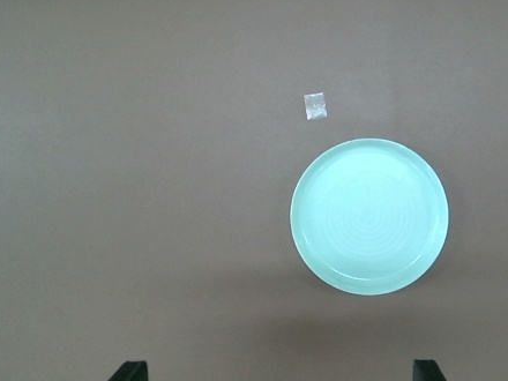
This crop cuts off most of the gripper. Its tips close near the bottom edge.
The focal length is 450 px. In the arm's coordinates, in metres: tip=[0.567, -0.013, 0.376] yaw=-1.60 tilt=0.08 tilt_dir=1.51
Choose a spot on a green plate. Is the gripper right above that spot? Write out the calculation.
Green plate: pixel (368, 207)
Going straight down, the gripper lands at: (327, 226)
Error right in the image ~ 0.049 m
Error up in the image ~ 0.022 m
Image right, in the arm's axes = (cos(yaw), sin(yaw)) = (cos(-1.60), sin(-1.60)) = (-0.029, -1.000)
Image up, in the arm's axes = (-sin(yaw), cos(yaw)) = (1.000, -0.029)
Move = error right * image right + error up * image up = 0.049 * (-0.029, -1.000) + 0.022 * (1.000, -0.029) = (0.021, -0.050) m
Target = tip + move = (0.567, -0.013) + (0.021, -0.050) = (0.588, -0.063) m
Distance to move = sqrt(0.021**2 + (-0.050)**2) = 0.054 m
Lined up (within 0.02 m)? 0.054 >= 0.02, so no
